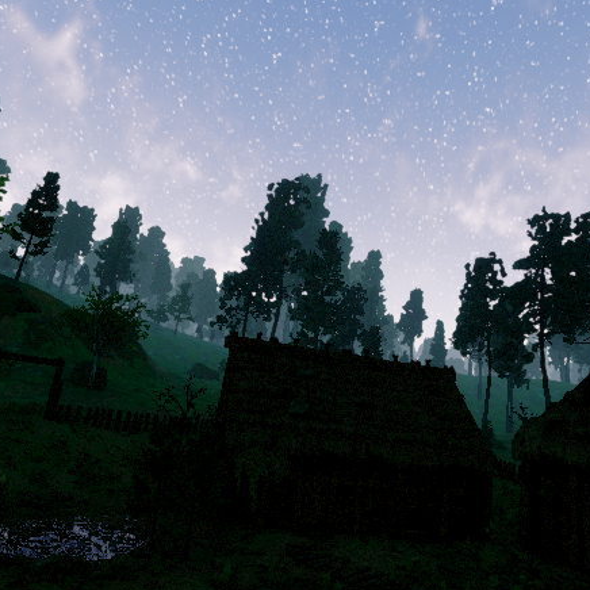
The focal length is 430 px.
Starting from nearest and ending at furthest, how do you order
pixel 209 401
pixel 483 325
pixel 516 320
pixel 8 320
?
1. pixel 8 320
2. pixel 209 401
3. pixel 516 320
4. pixel 483 325

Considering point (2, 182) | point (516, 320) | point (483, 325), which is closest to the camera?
point (2, 182)

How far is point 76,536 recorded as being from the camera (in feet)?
49.7

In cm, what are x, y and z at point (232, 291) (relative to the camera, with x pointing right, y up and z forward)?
(-1035, 48, 7231)

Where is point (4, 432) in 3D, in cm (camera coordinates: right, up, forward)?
(-1487, -709, 2244)

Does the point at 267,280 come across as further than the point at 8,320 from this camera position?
Yes

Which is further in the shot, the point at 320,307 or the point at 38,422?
the point at 320,307

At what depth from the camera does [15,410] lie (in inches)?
1104

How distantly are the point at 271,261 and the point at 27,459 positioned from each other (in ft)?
177

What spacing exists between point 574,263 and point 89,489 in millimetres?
66910

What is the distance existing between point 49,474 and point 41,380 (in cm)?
2484

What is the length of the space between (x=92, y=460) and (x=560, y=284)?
206ft

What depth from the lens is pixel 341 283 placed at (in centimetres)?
7888

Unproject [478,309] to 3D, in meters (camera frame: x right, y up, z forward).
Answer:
(29.46, -2.35, 68.69)

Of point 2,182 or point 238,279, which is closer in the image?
point 2,182

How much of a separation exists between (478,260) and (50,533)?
2723 inches

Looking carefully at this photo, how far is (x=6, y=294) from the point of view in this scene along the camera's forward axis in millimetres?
52029

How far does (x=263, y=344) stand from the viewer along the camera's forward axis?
2214cm

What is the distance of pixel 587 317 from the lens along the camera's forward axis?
62555mm

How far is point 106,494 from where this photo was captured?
62.4 ft

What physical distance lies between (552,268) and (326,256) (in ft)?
116

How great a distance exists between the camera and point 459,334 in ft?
220

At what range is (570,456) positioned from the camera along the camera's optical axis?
1373 cm
